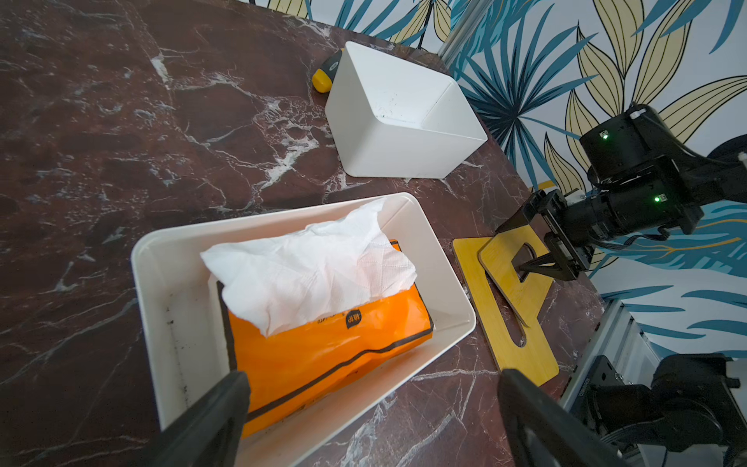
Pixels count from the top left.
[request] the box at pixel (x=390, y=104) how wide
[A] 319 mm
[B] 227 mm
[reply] B
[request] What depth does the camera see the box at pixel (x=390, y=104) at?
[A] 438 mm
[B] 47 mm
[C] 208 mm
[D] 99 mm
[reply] A
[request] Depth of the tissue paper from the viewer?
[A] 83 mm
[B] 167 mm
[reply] B
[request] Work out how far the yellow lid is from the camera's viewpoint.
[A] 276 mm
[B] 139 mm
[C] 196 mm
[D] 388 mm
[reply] D
